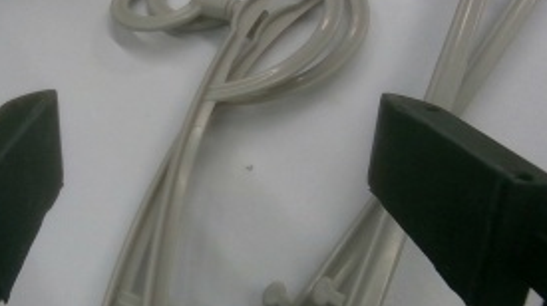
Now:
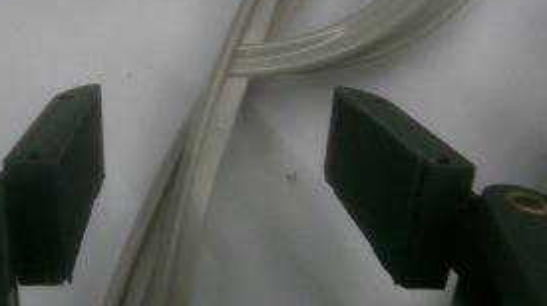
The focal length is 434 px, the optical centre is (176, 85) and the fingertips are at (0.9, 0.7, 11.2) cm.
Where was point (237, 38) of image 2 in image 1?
[208, 80]
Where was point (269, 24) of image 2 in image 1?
[229, 74]
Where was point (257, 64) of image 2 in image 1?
[222, 93]
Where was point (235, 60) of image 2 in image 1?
[207, 92]
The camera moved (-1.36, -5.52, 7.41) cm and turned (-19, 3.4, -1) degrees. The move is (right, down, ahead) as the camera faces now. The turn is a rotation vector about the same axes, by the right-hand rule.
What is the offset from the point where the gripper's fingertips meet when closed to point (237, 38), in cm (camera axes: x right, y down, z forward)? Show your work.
Match in image 1: (208, 80)
Lens distortion: small
With the camera's turn undone = (208, 80) rotated by (19, -3.4, 1) degrees = (185, -69)
Disparity in y = -69 - 38 = -107 px
Pixels from centre = -69 - 85 = -154 px
Depth = (focal length * move down - pixels from centre * move ahead) / disparity = (434 * (-5.52) - (-154) * 7.41) / (-107) = (-2395.68 - (-1141.14)) / (-107) = -1254.54 / (-107) = 11.7 cm
Right of the camera = (x - centre x) * depth / focal length = (237 - 176) * 11.7 / 434 = 1.6 cm
Down from the camera = (y - centre y) * depth / focal length = (38 - 85) * 11.7 / 434 = -1.3 cm
From the fingertips = (right, down, depth) - fingertips = (1.6, -1.3, 11.7) - (0.9, 0.7, 11.2) = (0.7, -2.0, 0.5) cm
Between the fingers? maybe
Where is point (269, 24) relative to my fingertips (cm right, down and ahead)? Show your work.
Match in image 1: (229, 74)
Lens distortion: small
With the camera's turn undone = (229, 74) rotated by (19, -3.4, 1) degrees = (207, -76)
Disparity in y = -76 - 24 = -100 px
Pixels from centre = -76 - 85 = -161 px
Depth = (focal length * move down - pixels from centre * move ahead) / disparity = (434 * (-5.52) - (-161) * 7.41) / (-100) = (-2395.68 - (-1193.01)) / (-100) = -1202.67 / (-100) = 12.0 cm
Right of the camera = (x - centre x) * depth / focal length = (269 - 176) * 12.0 / 434 = 2.6 cm
Down from the camera = (y - centre y) * depth / focal length = (24 - 85) * 12.0 / 434 = -1.7 cm
From the fingertips = (right, down, depth) - fingertips = (2.6, -1.7, 12.0) - (0.9, 0.7, 11.2) = (1.7, -2.4, 0.8) cm
Between the fingers? no
